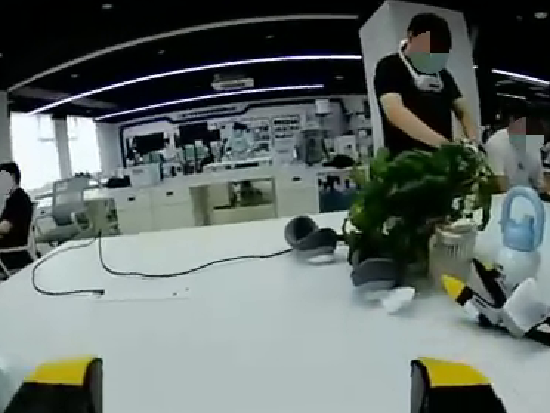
Of the two, pixel (37, 128) and pixel (445, 191), the one nearest the camera is pixel (445, 191).
Comparing pixel (210, 131) and pixel (469, 234), the more distant object is pixel (210, 131).
Pixel (328, 111) has a depth from the camera of 4.9 meters.
Of the two, pixel (25, 147) and pixel (453, 262), the farther is pixel (25, 147).
